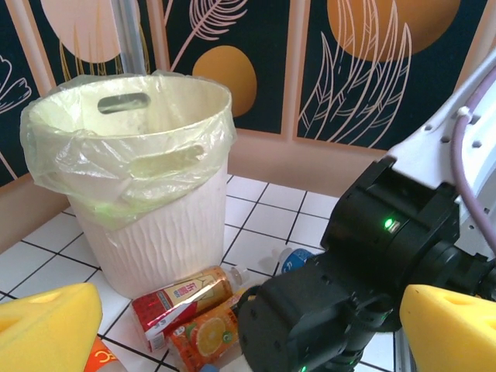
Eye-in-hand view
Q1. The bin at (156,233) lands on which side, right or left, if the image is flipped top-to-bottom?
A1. left

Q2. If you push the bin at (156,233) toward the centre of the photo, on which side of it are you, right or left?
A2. left

